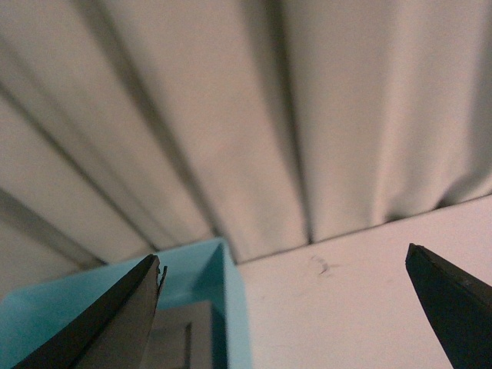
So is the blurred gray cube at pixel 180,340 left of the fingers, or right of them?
Left.
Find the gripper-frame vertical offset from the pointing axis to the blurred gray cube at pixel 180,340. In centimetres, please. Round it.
Down 23 centimetres.
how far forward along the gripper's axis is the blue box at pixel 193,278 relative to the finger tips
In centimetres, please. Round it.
About 23 centimetres.
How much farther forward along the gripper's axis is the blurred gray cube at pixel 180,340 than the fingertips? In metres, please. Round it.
About 0.12 metres.
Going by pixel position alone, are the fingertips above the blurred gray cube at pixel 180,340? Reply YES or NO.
YES.
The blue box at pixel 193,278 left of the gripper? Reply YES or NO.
YES.
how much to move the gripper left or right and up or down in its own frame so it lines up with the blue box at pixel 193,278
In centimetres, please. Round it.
Left 8 centimetres, down 25 centimetres.
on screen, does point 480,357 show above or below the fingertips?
Below.
